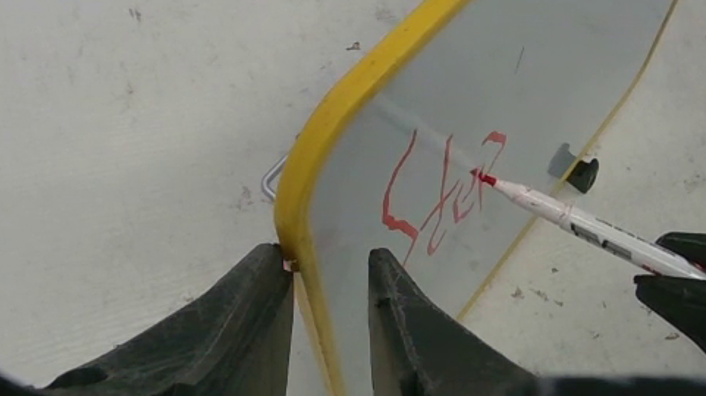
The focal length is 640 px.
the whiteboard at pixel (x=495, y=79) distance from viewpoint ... 0.19 m
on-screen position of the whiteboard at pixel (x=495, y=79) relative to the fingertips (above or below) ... above
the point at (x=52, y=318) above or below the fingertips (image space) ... below
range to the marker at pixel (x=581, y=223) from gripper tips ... 0.13 m
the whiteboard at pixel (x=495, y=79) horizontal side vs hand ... right
